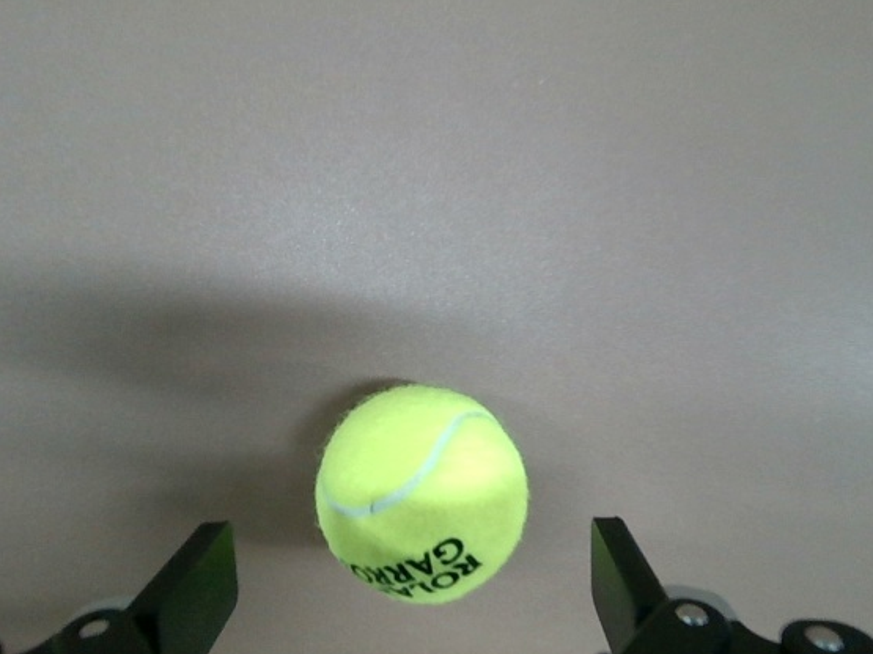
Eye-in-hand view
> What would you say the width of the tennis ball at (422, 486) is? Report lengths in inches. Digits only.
2.6
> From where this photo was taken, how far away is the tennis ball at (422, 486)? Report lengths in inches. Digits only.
6.9
